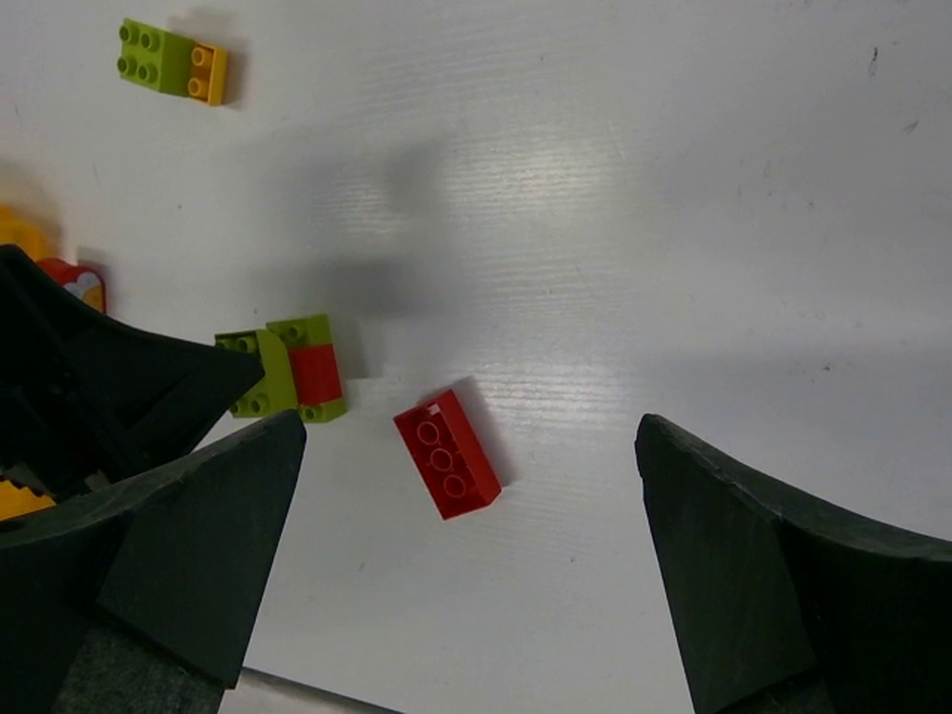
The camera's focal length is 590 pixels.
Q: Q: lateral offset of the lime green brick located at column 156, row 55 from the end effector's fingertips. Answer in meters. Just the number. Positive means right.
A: -0.175
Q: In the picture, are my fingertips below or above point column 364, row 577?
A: above
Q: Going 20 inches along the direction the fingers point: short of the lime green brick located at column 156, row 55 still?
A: no
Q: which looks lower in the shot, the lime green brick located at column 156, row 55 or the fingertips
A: the fingertips
